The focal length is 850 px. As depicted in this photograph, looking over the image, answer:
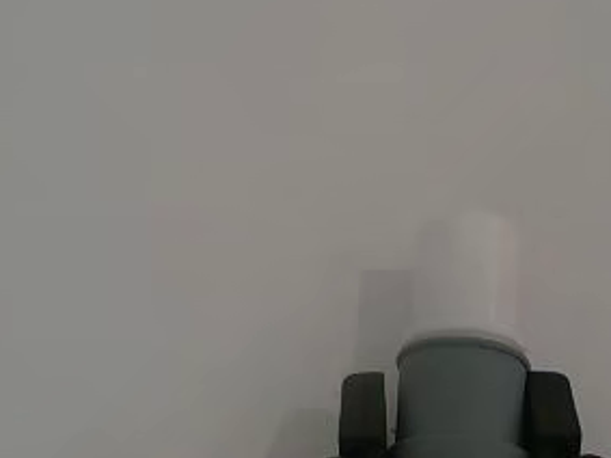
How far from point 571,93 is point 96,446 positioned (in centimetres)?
13.1

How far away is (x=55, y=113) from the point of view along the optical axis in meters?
0.21

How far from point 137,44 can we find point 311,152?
0.06 meters

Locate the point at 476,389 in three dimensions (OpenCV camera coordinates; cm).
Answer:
(3.1, 2.9, 15.1)

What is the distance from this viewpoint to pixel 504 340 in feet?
0.52

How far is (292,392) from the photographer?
0.559ft

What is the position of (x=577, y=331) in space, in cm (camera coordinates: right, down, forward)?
(5.4, 2.0, 16.4)

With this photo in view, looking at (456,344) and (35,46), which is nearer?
(456,344)

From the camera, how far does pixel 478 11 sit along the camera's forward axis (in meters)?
0.21

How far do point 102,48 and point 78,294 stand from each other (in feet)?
0.23

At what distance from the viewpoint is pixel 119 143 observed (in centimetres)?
20.6

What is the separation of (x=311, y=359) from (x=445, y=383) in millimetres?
32

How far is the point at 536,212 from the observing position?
18.0 centimetres

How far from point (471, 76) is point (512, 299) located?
0.06 meters

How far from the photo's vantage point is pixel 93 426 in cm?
17.0

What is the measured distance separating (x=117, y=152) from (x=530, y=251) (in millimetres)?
97

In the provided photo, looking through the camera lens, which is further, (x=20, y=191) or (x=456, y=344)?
(x=20, y=191)

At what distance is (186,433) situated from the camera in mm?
167

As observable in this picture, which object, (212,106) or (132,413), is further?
(212,106)

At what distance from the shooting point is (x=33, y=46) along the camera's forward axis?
22.5 centimetres

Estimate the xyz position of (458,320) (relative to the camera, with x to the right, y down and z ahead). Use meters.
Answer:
(0.029, 0.018, 0.160)
